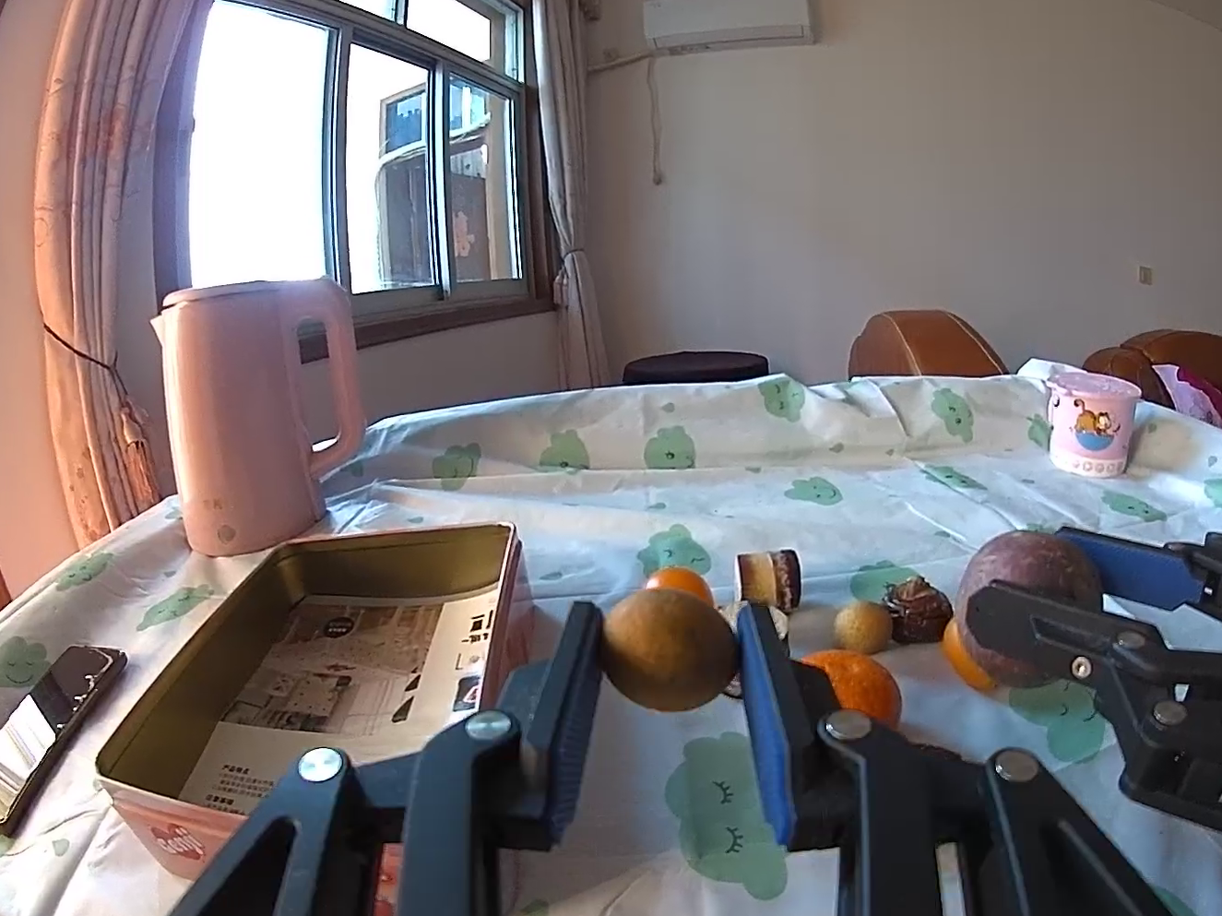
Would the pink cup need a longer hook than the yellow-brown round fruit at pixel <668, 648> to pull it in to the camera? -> Yes
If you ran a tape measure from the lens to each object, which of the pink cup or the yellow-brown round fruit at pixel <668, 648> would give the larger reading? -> The pink cup
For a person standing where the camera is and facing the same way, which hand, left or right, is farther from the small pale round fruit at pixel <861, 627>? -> Left
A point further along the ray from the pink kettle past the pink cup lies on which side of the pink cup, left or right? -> Right
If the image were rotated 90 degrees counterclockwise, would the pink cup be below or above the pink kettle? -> Above
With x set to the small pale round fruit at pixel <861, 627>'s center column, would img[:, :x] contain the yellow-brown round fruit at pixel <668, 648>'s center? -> Yes
